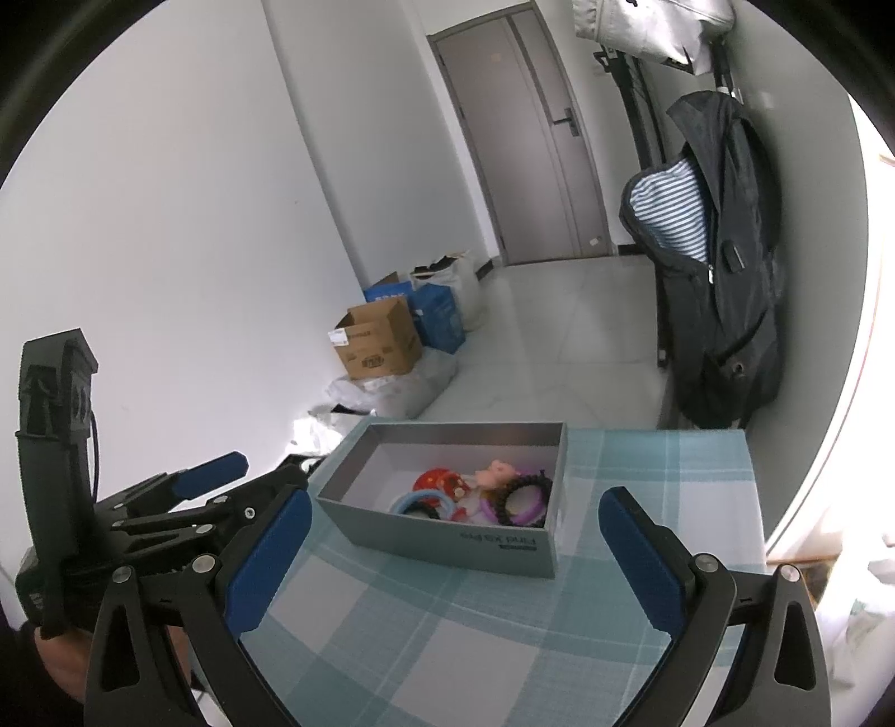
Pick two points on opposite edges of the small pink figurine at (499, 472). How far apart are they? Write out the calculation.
Physical size ≈ 3.2 cm
Endpoints: (478, 486), (512, 465)
Apparent size = √((512 − 478)² + (486 − 465)²) = 40 px
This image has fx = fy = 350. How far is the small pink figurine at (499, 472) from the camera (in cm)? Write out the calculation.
Distance from the camera = focal length × physical size ÷ apparent size = 350 × 3.2 ÷ 40 = 28.0 cm
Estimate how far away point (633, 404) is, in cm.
91.2
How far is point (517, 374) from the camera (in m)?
1.230
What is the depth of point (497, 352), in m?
1.409
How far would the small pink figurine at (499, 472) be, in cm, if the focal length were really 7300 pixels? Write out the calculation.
Distance from the camera = focal length × physical size ÷ apparent size = 7300 × 3.2 ÷ 40 = 584.0 cm
